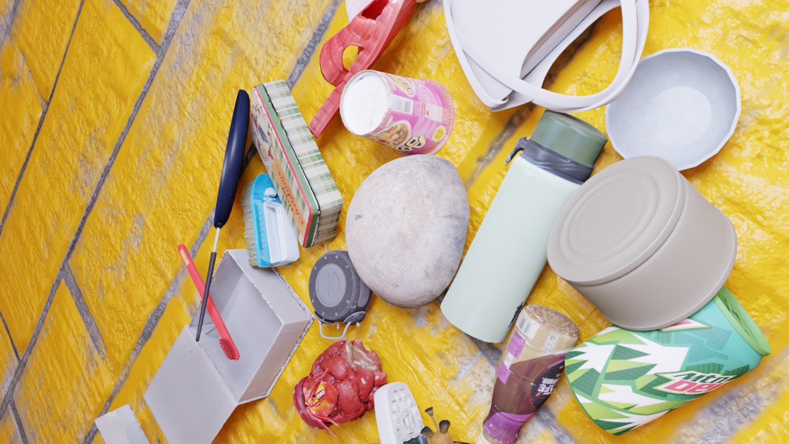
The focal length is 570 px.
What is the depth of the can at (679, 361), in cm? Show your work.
Opposite edges: (577, 401), (750, 315)
Actual span parallel to the image plane: about 16.4 cm
Span in pixels = sqrt((750 - 577)^2 + (401 - 315)^2) = 193 px
Distance from the camera = focal length * actual span / span in pixels = 570 * 16.4 / 193 = 48.4 cm
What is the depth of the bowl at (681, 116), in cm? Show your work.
Opposite edges: (605, 109), (741, 109)
Actual span parallel to the image plane: about 12.0 cm
Span in pixels = 741 - 605 = 136 px
Distance from the camera = focal length * actual span / span in pixels = 570 * 12.0 / 136 = 50.3 cm
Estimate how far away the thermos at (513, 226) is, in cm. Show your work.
Opposite edges: (573, 116), (465, 333)
Actual span parallel to the image plane: about 24.2 cm
Span in pixels = sqrt((573 - 465)^2 + (333 - 116)^2) = 242 px
Distance from the camera = focal length * actual span / span in pixels = 570 * 24.2 / 242 = 57.0 cm
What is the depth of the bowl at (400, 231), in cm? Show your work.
Opposite edges: (407, 155), (407, 308)
Actual span parallel to the image plane: about 16.9 cm
Span in pixels = 308 - 155 = 153 px
Distance from the camera = focal length * actual span / span in pixels = 570 * 16.9 / 153 = 63.0 cm
